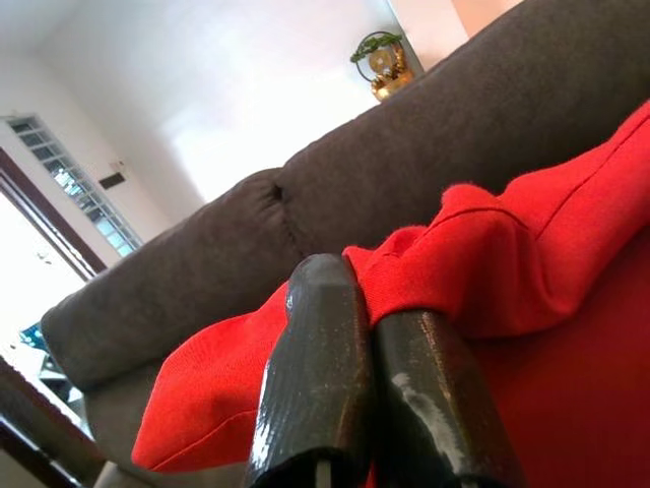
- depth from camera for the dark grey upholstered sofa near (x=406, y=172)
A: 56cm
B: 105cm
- A
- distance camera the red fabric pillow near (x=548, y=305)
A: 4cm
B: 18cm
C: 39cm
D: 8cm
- D
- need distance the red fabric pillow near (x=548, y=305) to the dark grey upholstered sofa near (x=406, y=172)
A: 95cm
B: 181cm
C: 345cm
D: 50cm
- D
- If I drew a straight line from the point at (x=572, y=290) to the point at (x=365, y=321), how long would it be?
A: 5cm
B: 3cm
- A
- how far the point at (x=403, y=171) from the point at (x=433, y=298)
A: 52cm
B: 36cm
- A
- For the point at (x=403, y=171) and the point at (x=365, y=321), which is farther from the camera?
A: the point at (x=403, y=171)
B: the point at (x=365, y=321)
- A
